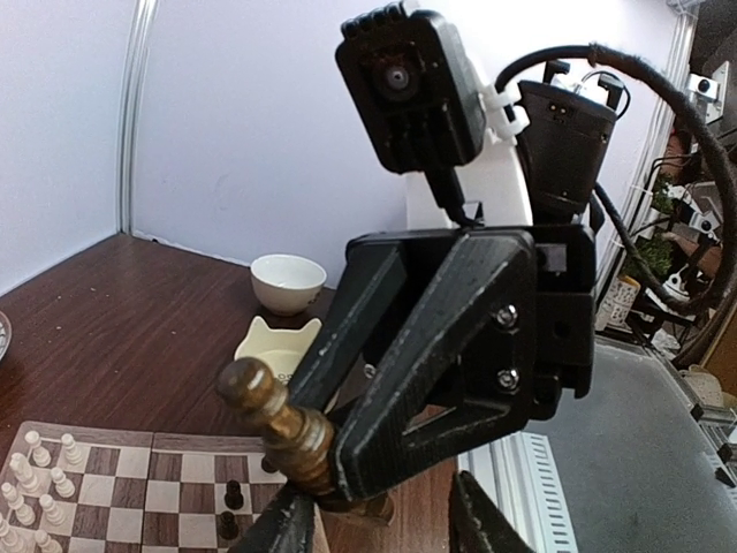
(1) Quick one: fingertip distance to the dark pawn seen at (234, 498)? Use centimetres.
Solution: Right now, the dark pawn seen at (234, 498) is 22.9 centimetres from the gripper tips.
